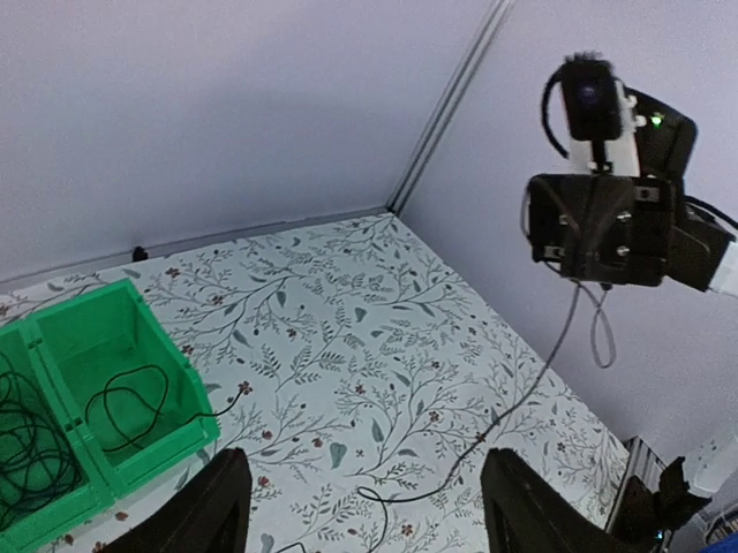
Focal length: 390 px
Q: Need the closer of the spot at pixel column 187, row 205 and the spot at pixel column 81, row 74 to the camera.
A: the spot at pixel column 81, row 74
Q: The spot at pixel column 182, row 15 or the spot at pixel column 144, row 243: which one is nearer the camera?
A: the spot at pixel column 182, row 15
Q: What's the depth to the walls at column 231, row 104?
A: 45.5 cm
